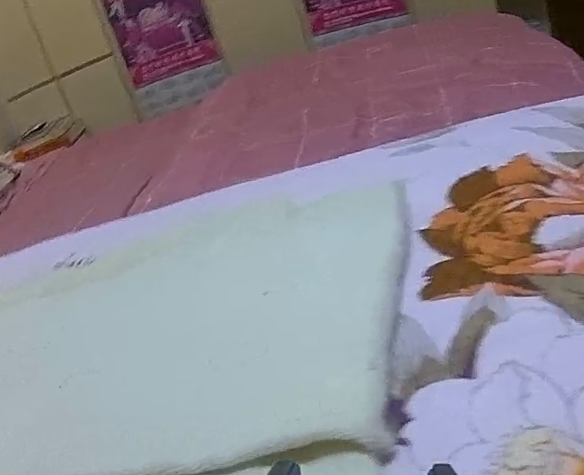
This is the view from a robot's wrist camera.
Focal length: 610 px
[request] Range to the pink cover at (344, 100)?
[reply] Approximately 133.1 centimeters.
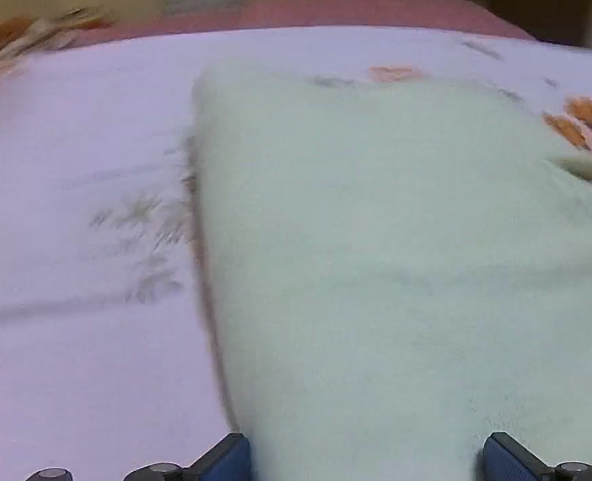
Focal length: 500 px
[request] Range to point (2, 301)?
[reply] Approximately 23.8 centimeters.
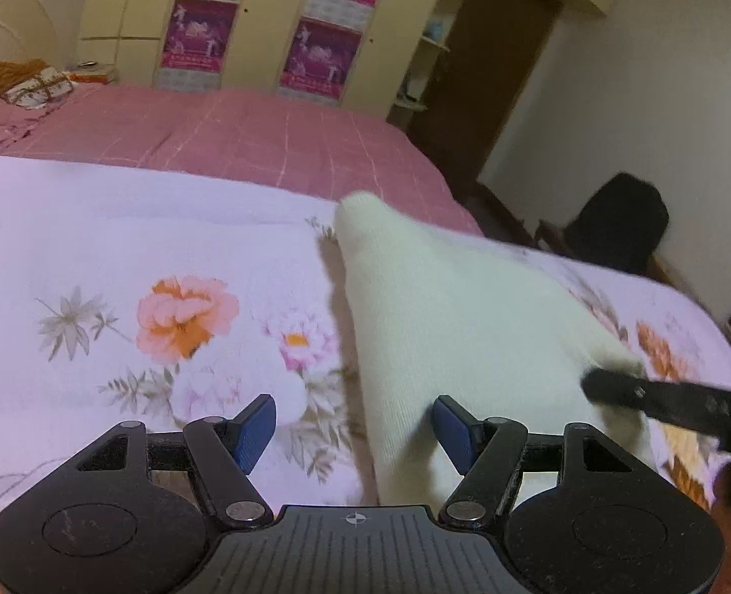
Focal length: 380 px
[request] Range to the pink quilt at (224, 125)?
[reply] Approximately 112.8 centimeters.
